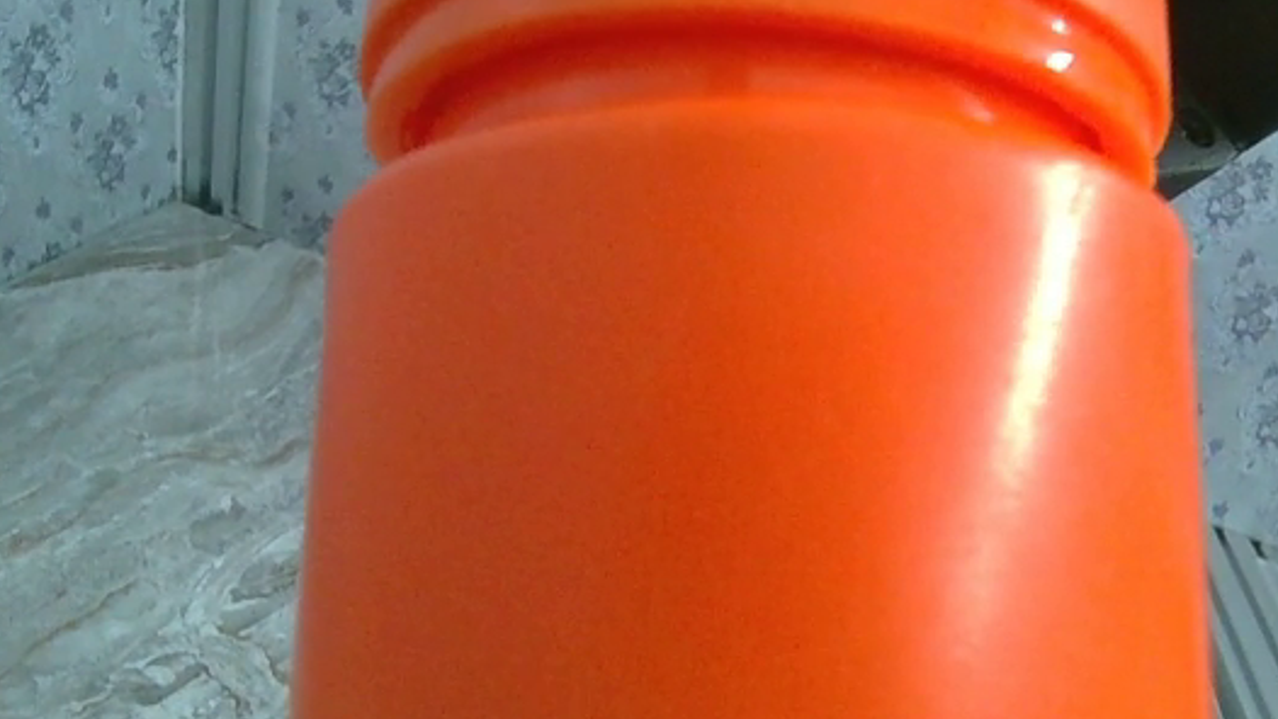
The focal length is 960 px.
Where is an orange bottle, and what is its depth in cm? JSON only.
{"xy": [756, 625], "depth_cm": 4.6}
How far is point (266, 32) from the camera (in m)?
0.634
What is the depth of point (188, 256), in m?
0.580
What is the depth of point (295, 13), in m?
0.632
